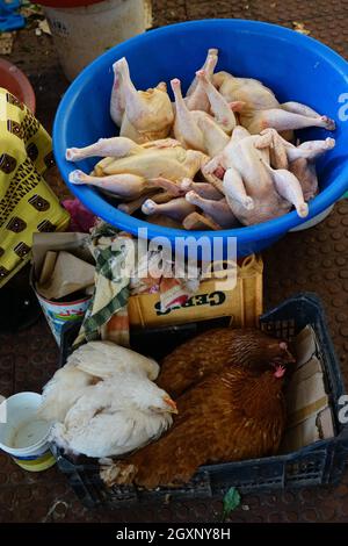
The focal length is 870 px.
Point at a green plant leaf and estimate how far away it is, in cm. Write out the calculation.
Position in the image: (230, 502)
Opposite edges: (223, 521), (234, 487)
Apparent size = sqrt((234 - 223)**2 + (521 - 487)**2) = 36 px
Real size ~ 6.8 cm
Depth = focal length * real size / apparent size = 870 * 6.8 / 36 = 164.3 cm
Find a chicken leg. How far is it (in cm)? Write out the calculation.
Position in the image: (125, 184)
Opposite edges: (69, 178), (181, 189)
Apparent size = sqrt((181 - 69)**2 + (189 - 178)**2) = 113 px
Real size ~ 20.6 cm
Depth = focal length * real size / apparent size = 870 * 20.6 / 113 = 158.6 cm
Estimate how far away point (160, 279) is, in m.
1.61
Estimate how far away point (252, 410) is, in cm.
158.7
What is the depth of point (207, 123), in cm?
166.1
